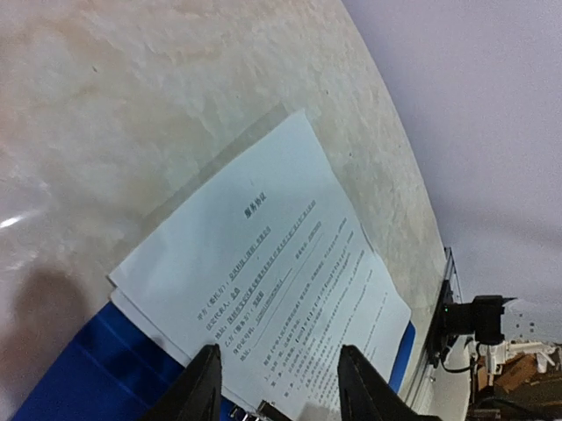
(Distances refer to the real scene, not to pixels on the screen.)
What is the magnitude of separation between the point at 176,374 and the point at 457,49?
662mm

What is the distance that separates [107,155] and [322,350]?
8.63 inches

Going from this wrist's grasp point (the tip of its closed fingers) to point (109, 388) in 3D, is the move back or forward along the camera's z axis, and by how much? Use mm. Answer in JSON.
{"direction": "forward", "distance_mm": 24}

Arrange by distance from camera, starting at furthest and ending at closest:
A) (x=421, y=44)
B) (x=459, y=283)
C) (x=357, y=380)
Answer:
(x=459, y=283) → (x=421, y=44) → (x=357, y=380)

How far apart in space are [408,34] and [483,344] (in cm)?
61.6

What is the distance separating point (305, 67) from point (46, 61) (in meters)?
0.27

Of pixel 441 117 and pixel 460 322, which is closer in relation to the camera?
pixel 460 322

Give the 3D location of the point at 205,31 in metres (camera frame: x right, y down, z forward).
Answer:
(-0.063, -0.150, 0.222)

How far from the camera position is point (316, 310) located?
240mm

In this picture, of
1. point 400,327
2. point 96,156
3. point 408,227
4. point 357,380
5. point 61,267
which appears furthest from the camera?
point 408,227

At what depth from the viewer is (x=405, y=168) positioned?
0.50m

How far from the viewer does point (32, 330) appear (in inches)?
3.90

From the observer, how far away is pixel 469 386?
68.4cm

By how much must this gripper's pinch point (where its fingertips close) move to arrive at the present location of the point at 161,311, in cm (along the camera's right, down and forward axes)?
(-6.6, 0.7, 5.9)

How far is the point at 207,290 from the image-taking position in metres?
0.17

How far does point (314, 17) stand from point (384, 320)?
1.408ft

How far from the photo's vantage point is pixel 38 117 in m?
0.12

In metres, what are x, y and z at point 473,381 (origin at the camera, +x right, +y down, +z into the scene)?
(0.638, 0.577, 0.719)

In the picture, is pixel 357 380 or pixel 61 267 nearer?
pixel 357 380

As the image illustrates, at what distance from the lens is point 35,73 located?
11.9 centimetres

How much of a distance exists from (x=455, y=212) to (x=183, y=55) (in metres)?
0.63

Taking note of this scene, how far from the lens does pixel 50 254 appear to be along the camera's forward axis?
0.12 m

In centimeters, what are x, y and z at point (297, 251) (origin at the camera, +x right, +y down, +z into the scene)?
(1.5, 3.7, 24.0)

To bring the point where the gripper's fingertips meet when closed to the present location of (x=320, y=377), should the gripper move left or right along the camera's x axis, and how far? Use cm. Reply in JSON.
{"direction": "right", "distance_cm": 3.5}

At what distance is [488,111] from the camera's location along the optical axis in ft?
1.56

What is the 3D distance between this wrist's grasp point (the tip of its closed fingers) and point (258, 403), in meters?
0.12

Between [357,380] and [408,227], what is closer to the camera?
[357,380]
